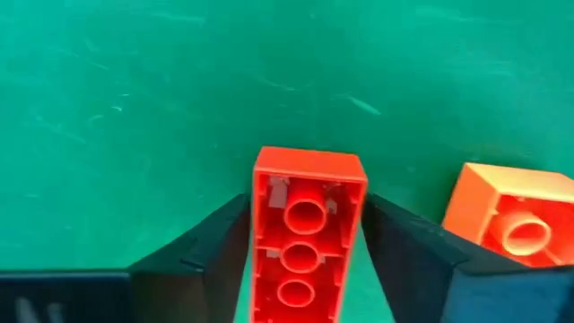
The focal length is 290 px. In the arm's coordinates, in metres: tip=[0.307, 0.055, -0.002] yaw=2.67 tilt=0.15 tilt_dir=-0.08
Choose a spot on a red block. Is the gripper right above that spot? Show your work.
Red block: at (303, 242)
Going straight down, the gripper lands at: (313, 211)
Offset right in the image ≈ -0.003 m
Offset up in the image ≈ -0.001 m
Image right, in the arm's axes = (cos(yaw), sin(yaw)) = (cos(2.67), sin(2.67)) = (-0.891, 0.454)
Image up, in the arm's axes = (-sin(yaw), cos(yaw)) = (-0.454, -0.891)
Move = offset right × image right + offset up × image up = -0.003 × (-0.891, 0.454) + (-0.001) × (-0.454, -0.891) = (0.003, 0.000) m
New position = tip + move = (0.307, 0.055) + (0.003, 0.000) = (0.310, 0.055) m
Distance to move = √(0.003² + 0.000²) = 0.003 m
Lined up (within 0.02 m)? 0.003 < 0.02, so yes
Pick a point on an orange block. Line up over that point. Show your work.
Orange block: at (504, 220)
Going straight down, the gripper lands at: (313, 211)
Offset right in the image ≈ 0.062 m
Offset up in the image ≈ 0.007 m, ignoring height (the point only appears below the landing spot because of the viewpoint)
Image right, in the arm's axes = (cos(yaw), sin(yaw)) = (cos(2.67), sin(2.67)) = (-0.891, 0.454)
Image up, in the arm's axes = (-sin(yaw), cos(yaw)) = (-0.454, -0.891)
Move = offset right × image right + offset up × image up = 0.062 × (-0.891, 0.454) + 0.007 × (-0.454, -0.891) = (-0.058, 0.022) m
New position = tip + move = (0.307, 0.055) + (-0.058, 0.022) = (0.249, 0.077) m
Distance to move = √((-0.058)² + 0.022²) = 0.062 m
Lined up before the move (within 0.02 m)? 0.062 ≥ 0.02, so no
